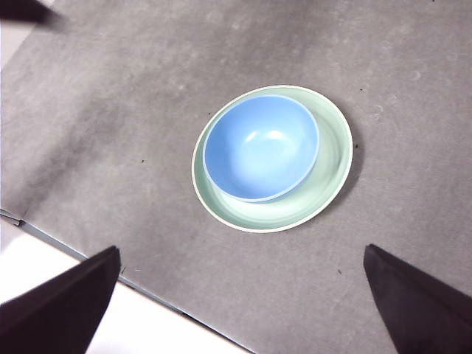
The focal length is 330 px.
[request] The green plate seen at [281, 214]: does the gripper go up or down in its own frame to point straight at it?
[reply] down
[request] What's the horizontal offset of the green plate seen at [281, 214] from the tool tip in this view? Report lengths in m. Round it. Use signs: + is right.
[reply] +0.05
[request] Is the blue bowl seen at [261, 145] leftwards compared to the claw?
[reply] no
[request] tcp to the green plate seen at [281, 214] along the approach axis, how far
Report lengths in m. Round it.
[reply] 0.25
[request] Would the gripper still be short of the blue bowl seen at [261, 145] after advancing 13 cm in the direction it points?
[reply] yes
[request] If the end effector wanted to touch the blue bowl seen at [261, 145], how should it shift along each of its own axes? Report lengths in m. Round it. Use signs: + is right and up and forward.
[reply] [+0.03, -0.05, +0.32]
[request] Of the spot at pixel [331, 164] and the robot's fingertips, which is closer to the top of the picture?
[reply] the spot at pixel [331, 164]
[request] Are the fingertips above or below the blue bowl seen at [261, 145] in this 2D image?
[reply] below
